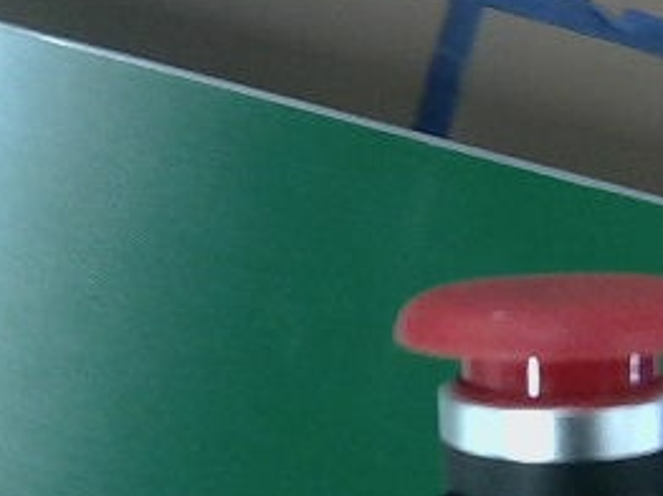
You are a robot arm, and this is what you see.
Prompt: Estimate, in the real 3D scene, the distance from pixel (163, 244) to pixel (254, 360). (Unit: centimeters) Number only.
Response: 3.3

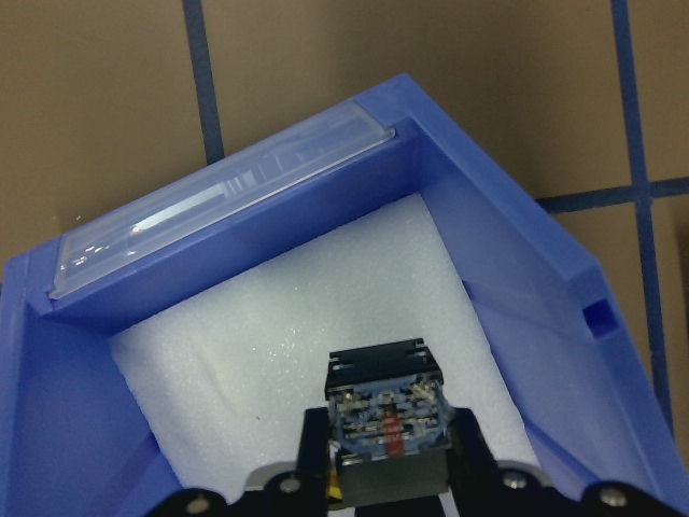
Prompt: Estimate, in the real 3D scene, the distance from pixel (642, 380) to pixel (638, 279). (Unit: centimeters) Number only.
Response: 16.8

